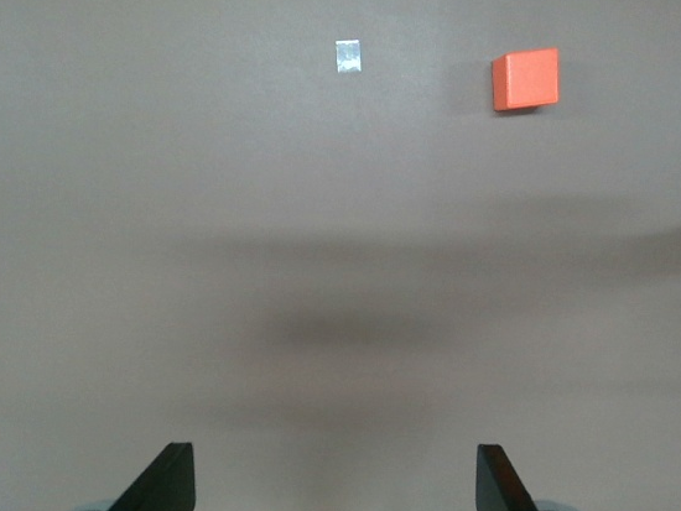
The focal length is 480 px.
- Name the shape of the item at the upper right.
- It is shaped like a cube.
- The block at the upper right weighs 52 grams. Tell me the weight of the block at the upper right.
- The block weighs 52 grams.
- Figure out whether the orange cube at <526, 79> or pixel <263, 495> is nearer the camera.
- The orange cube at <526, 79>.
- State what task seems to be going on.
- The gripper may be about to pick something up, though it isn't holding anything yet.
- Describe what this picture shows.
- An orange-red block and a small shiny silver rectangle are on a plain grey surface, with two dark gripper fingers visible at the bottom edge.
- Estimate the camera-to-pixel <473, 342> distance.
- 561 mm.
